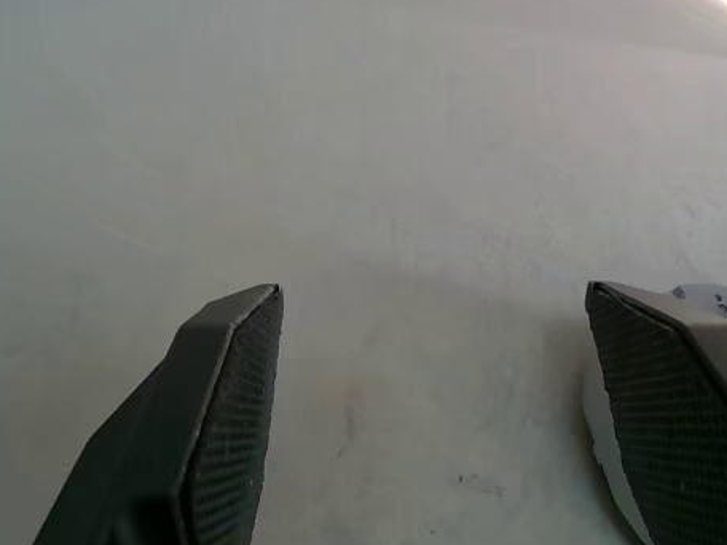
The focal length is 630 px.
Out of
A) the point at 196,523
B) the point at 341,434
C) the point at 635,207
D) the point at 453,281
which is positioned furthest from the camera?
the point at 635,207

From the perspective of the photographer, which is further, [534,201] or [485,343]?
[534,201]

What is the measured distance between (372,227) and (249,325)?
0.455 feet

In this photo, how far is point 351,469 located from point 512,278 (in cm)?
10.2

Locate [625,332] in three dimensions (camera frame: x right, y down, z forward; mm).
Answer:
(38, 9, 91)

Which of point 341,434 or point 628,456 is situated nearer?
point 628,456

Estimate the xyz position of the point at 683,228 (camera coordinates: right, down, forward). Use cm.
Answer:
(15.8, -2.2, 30.6)

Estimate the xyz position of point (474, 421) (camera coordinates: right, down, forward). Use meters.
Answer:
(0.032, 0.043, 0.183)

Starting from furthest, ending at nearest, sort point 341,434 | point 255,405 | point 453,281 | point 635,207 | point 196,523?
point 635,207, point 453,281, point 341,434, point 255,405, point 196,523

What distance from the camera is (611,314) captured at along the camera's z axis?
97 millimetres

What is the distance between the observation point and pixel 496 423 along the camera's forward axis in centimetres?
18.6

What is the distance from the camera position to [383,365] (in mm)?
183

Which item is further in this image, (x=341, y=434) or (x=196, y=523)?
(x=341, y=434)

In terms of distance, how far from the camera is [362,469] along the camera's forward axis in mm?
161

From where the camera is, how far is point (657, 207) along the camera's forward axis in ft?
1.02

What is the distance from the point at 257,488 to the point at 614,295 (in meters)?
0.06

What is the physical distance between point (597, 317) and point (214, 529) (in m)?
0.07

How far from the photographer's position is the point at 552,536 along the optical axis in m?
0.17

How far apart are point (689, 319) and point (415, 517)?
0.10m

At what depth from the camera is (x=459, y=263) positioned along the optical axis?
0.22 meters

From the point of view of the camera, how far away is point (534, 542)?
0.17m

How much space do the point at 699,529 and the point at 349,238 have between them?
0.499ft

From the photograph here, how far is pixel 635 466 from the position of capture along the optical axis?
88 millimetres
